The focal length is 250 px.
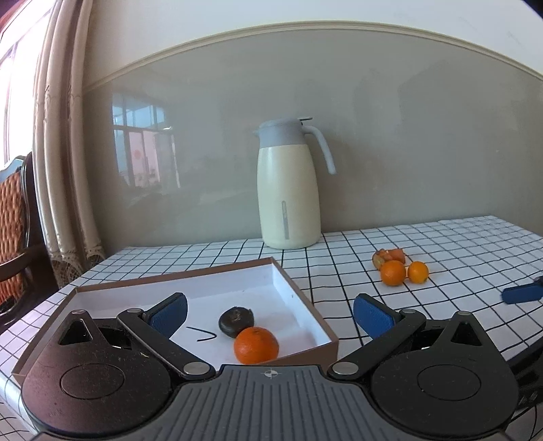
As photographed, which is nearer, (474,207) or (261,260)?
(261,260)

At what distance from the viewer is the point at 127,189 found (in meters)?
0.66

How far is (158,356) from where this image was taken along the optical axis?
6.5cm

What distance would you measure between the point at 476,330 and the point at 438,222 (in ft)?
2.17

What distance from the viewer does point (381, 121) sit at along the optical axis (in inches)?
22.05

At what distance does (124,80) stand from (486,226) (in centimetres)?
113.0

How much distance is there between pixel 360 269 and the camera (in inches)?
16.27

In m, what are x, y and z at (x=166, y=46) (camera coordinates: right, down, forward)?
(-0.308, -0.550, 0.543)

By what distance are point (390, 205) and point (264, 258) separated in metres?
0.41

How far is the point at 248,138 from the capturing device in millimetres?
600

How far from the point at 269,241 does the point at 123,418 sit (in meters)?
0.52

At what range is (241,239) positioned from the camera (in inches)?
26.37

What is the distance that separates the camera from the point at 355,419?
0.04 m

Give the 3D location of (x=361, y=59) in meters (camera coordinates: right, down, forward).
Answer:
(0.236, -0.458, 0.517)

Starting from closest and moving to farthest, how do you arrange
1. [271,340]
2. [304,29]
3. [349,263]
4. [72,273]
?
[271,340]
[349,263]
[304,29]
[72,273]

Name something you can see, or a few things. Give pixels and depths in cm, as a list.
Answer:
- brown cardboard box (307, 307): 25.3 cm
- glossy tangerine (256, 345): 21.5 cm

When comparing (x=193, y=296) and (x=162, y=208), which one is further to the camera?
(x=162, y=208)

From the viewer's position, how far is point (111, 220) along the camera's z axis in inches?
27.11
